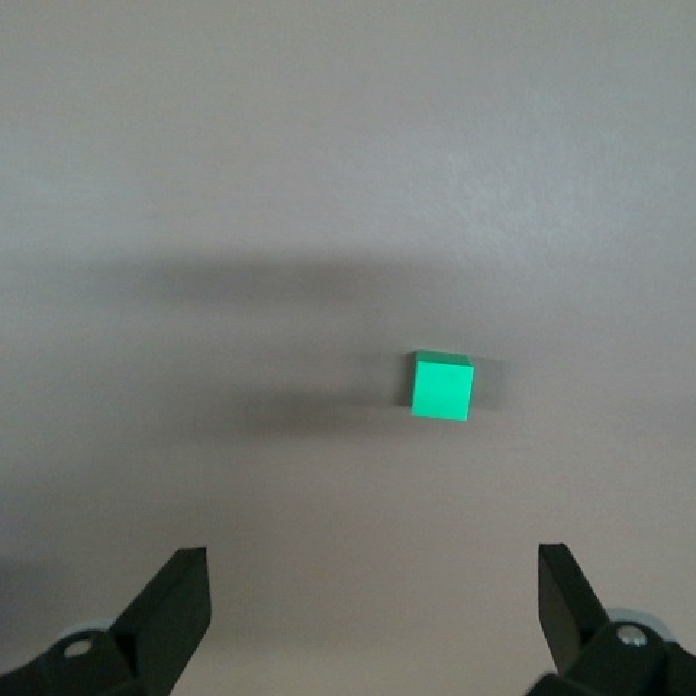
<question>Does the green cube lie on the left-hand or right-hand side of the gripper?</question>
<answer>Right</answer>
<question>Does the TCP fall short of the green cube after 18 inches along its heading? (yes/no)</question>
<answer>No</answer>
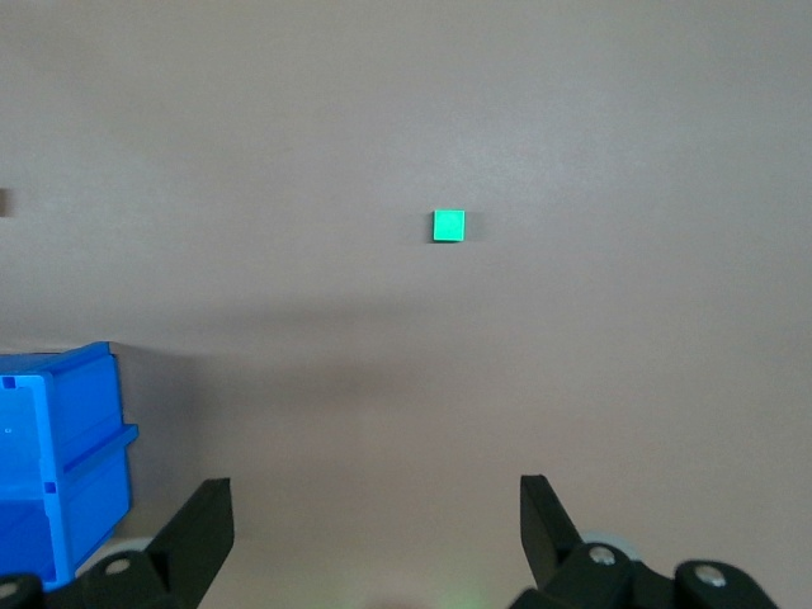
<question>Does the green cube lie on the left-hand or right-hand side of the gripper?</question>
<answer>Right</answer>
<question>Does the TCP fall short of the green cube after 10 inches along its heading? (yes/no)</question>
<answer>Yes</answer>
